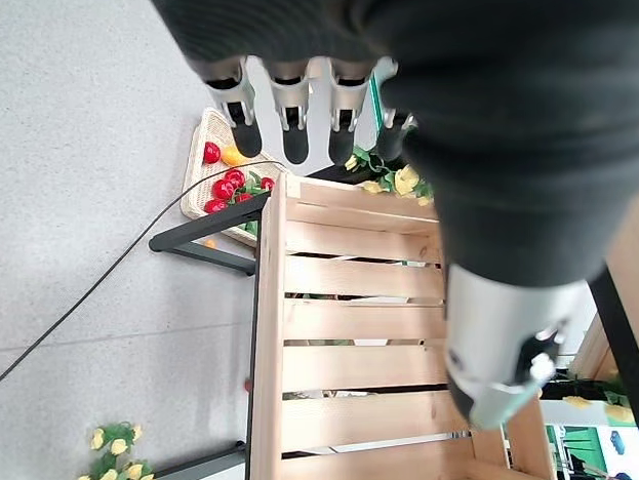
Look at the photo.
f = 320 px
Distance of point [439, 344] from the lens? Approximately 49.0 centimetres.
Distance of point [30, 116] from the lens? Approximately 64.2 centimetres.
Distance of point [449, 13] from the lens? Approximately 4.9 centimetres.
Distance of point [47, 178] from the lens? Approximately 63.4 centimetres.
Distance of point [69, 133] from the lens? Approximately 69.1 centimetres.
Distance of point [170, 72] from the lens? Approximately 95.3 centimetres.
